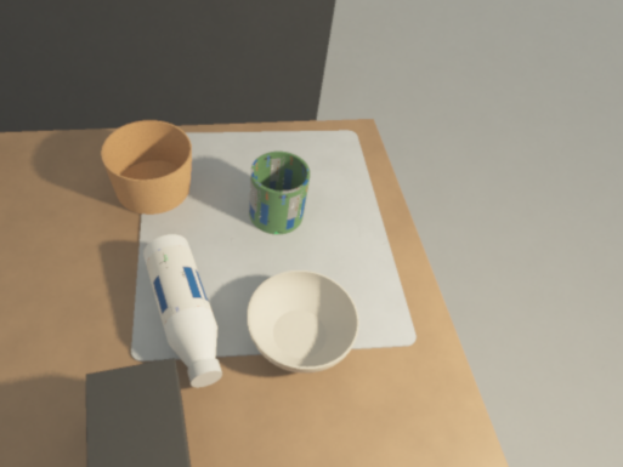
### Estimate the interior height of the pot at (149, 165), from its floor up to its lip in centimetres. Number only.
6.1

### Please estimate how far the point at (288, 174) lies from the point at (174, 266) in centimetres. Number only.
19.1

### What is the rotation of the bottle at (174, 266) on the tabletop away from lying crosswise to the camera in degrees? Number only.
67

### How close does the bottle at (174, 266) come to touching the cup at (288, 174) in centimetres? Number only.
9.0

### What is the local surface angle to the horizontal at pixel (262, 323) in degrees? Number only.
38

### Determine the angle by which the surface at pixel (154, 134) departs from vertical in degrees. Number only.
5

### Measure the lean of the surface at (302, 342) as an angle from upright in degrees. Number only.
90

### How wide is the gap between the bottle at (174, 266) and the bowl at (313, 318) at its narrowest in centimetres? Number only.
3.1

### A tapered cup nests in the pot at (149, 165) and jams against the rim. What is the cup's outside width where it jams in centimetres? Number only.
10.1

